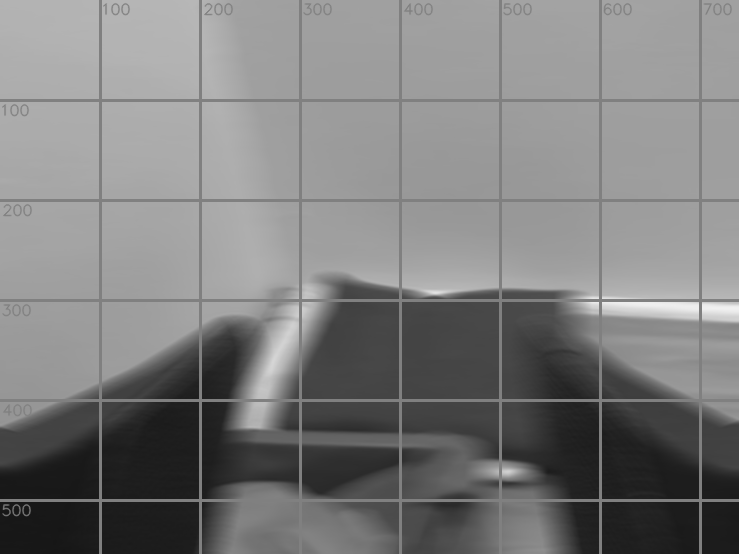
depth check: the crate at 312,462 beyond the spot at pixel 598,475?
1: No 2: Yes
2
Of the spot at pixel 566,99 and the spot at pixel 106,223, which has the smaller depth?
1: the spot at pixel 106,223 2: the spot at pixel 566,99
1
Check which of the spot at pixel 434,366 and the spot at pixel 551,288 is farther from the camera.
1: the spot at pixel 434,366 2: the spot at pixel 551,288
2
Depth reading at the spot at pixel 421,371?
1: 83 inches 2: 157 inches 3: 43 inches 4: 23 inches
4
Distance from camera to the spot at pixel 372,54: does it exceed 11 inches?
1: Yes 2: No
1
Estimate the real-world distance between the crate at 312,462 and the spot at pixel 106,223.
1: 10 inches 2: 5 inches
1
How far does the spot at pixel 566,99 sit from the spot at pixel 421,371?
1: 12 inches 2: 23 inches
1
